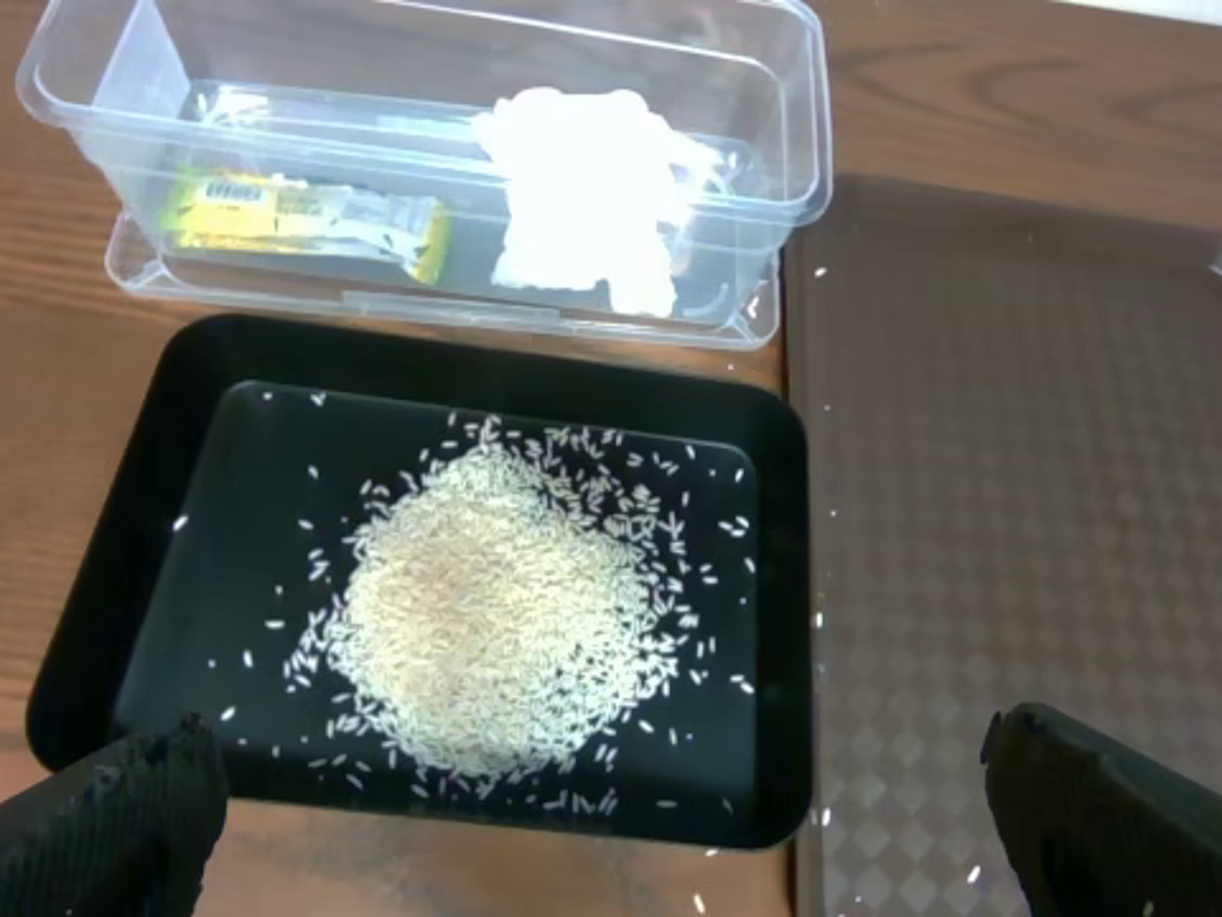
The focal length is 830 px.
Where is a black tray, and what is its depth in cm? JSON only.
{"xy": [199, 543], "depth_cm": 34.2}
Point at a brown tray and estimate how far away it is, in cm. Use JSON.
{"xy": [1106, 551], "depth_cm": 39.0}
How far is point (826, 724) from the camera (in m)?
0.341
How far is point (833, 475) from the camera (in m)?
0.391
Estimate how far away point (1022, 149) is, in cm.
50.8
